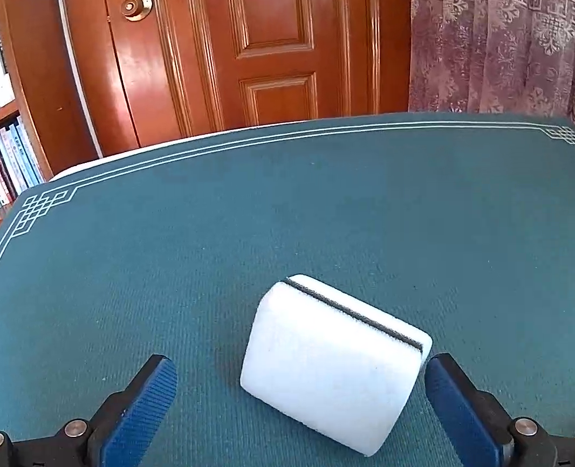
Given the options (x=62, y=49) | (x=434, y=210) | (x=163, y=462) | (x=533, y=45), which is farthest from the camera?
(x=62, y=49)

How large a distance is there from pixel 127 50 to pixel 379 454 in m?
0.88

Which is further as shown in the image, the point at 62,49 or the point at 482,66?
the point at 62,49

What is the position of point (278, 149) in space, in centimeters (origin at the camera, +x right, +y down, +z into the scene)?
(-0.9, -7.6, 29.6)

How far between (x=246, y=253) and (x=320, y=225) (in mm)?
51

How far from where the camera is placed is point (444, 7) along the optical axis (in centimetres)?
44.2

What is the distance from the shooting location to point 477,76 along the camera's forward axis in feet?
1.41

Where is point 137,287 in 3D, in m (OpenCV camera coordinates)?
(-0.092, 0.031, 0.187)

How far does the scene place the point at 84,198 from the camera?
27.7 cm

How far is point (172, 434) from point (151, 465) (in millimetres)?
18

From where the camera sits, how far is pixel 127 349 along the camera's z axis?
154mm

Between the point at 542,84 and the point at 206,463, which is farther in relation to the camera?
the point at 542,84

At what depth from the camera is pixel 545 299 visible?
14.9 centimetres

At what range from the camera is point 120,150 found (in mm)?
821

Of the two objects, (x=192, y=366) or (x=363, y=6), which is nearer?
(x=192, y=366)

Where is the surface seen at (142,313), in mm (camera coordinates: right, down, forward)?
(-83, 43, 172)

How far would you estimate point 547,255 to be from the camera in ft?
0.57

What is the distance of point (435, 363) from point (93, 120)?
94.1 cm

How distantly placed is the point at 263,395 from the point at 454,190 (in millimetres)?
204

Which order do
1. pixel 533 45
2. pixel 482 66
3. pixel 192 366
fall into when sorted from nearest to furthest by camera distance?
1. pixel 192 366
2. pixel 533 45
3. pixel 482 66

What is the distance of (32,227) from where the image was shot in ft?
0.84

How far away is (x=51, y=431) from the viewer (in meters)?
0.12

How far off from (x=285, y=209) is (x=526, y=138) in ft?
1.00
